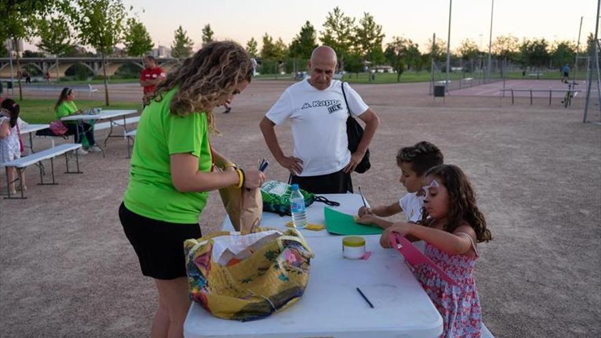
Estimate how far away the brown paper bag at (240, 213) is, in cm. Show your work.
Opposite edges: (242, 189), (242, 233)
Real size ≈ 21.5 cm
Apparent size = 233 − 189 = 44 px
Focal length ≈ 560 px
Depth = focal length × real size ÷ apparent size = 560 × 21.5 ÷ 44 = 273.6 cm
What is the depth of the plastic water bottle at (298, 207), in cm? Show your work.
Opposite edges: (295, 184), (299, 230)
Real size ≈ 25.6 cm
Apparent size = √((299 − 295)² + (230 − 184)²) = 46 px
Depth = focal length × real size ÷ apparent size = 560 × 25.6 ÷ 46 = 311.7 cm
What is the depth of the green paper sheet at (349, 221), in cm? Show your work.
Opposite edges: (323, 212), (381, 232)
Real size ≈ 33.2 cm
Apparent size = √((381 − 323)² + (232 − 212)²) = 61 px
Depth = focal length × real size ÷ apparent size = 560 × 33.2 ÷ 61 = 304.8 cm
